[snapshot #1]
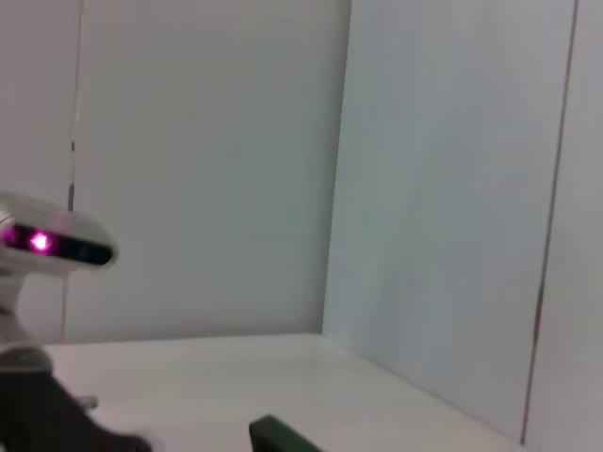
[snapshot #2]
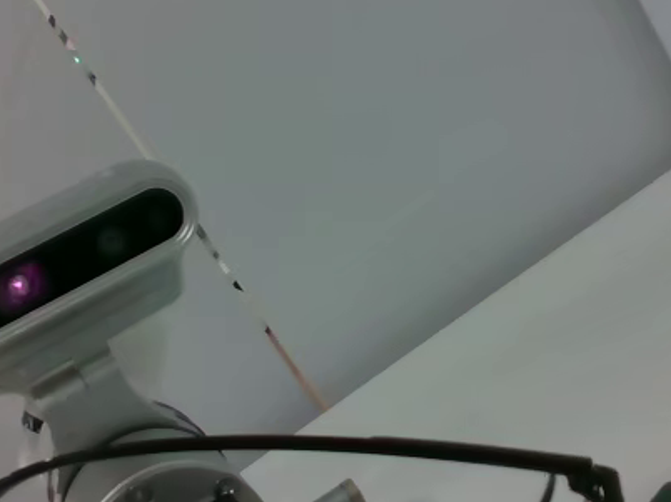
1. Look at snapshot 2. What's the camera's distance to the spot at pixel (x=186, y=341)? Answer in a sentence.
The spot at pixel (x=186, y=341) appears at a camera distance of 0.717m.
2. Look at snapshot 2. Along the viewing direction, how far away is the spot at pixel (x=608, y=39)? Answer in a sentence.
From where the picture was taken, the spot at pixel (x=608, y=39) is about 0.783m away.
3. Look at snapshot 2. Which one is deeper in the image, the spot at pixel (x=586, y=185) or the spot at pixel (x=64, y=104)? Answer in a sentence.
Looking at the spot at pixel (x=64, y=104) and the spot at pixel (x=586, y=185), the one further back is the spot at pixel (x=586, y=185).
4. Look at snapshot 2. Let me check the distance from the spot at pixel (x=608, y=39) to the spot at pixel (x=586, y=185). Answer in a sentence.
Measured in 3D, the distance from the spot at pixel (x=608, y=39) to the spot at pixel (x=586, y=185) is 0.114m.
